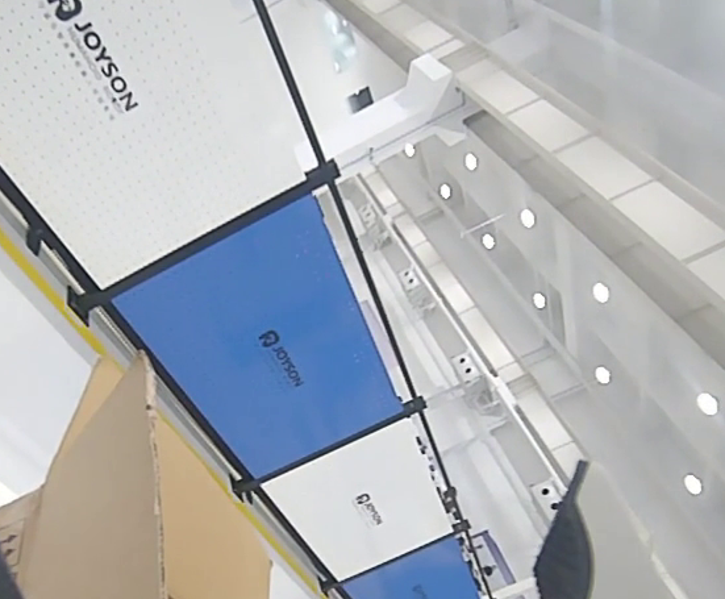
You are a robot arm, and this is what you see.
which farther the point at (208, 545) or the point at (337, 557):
The point at (337, 557).
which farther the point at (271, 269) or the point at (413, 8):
The point at (413, 8).
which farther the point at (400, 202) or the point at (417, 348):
The point at (400, 202).
